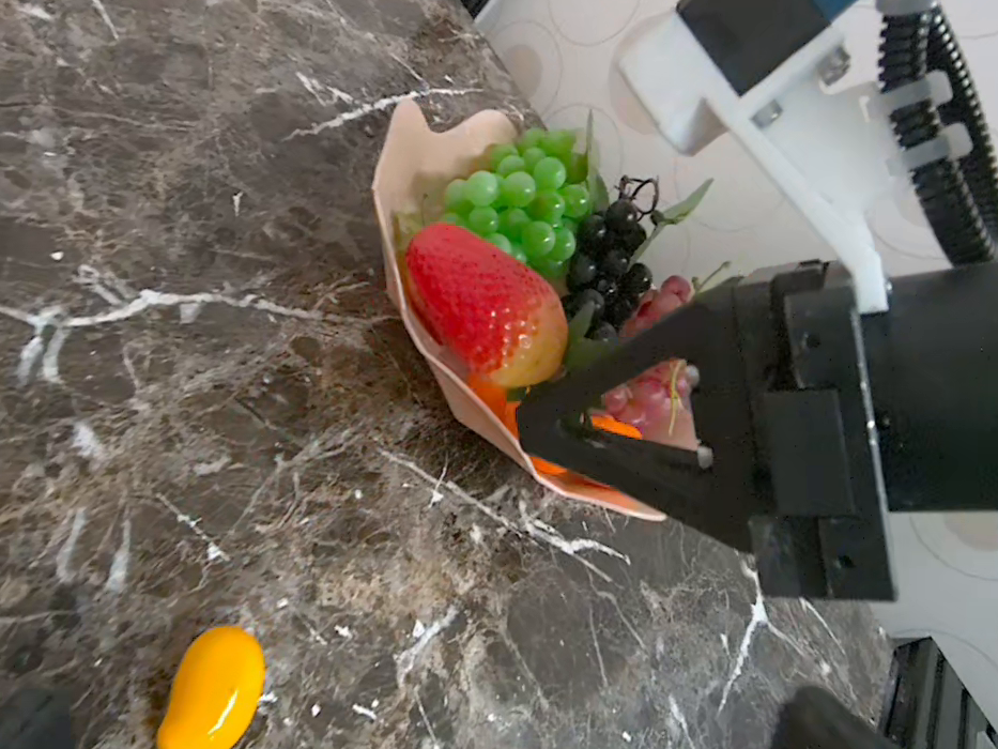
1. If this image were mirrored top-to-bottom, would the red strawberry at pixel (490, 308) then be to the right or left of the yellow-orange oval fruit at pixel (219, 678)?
right
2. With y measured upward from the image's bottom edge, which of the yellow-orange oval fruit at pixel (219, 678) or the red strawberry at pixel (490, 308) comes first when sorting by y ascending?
the yellow-orange oval fruit
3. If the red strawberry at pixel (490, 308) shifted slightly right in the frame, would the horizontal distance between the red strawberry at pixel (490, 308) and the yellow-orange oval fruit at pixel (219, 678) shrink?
no
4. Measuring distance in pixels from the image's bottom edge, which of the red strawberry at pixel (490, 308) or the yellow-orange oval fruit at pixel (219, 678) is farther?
the red strawberry
